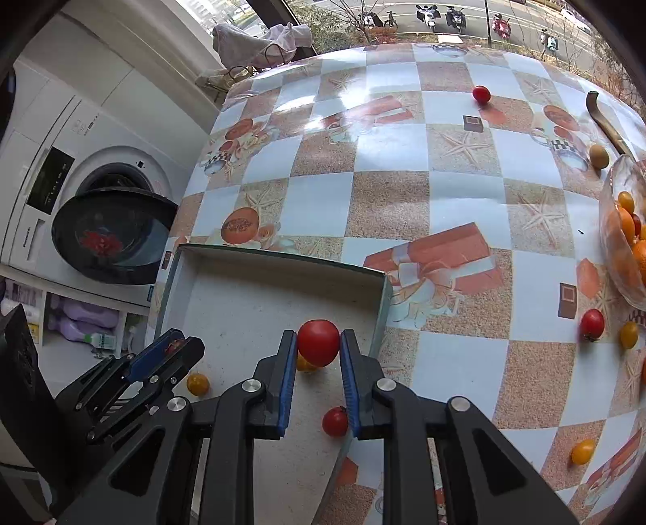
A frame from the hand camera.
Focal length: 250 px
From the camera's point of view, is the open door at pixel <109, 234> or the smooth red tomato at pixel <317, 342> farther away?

the open door

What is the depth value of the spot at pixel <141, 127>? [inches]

roughly 26.4 inches

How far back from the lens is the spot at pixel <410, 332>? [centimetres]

roughly 15.8 centimetres

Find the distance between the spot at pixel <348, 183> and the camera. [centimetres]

roughly 20.6 centimetres

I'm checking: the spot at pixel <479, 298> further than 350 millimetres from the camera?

nope

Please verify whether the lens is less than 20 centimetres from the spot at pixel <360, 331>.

yep

